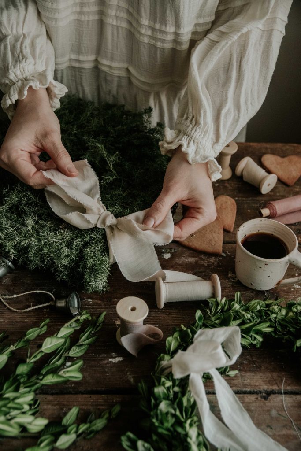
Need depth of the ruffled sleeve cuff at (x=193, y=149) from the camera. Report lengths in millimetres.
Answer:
735 millimetres
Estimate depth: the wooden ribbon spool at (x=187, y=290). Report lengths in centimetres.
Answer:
68.3 centimetres
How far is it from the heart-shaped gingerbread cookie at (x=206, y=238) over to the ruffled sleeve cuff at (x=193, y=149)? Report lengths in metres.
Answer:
0.136 metres
